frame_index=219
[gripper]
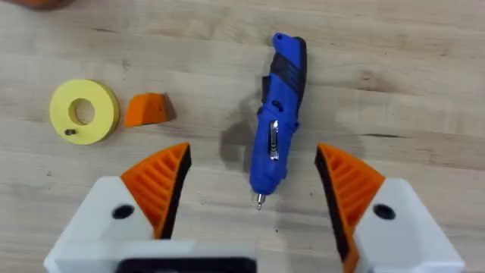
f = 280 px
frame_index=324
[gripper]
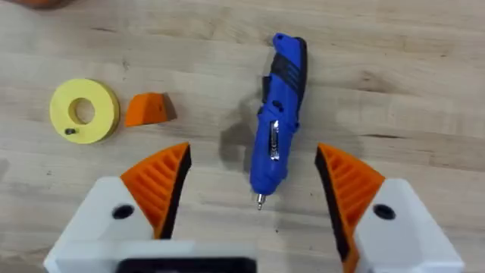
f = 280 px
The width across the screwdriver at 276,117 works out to 2.2 inches.
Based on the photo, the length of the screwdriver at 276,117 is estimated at 8.8 inches.
